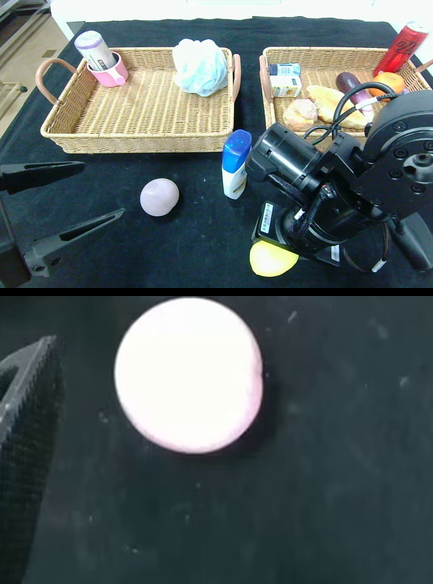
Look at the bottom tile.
how wide would u say the ball at column 190, row 372 is
Measure in cm.
~6.4 cm

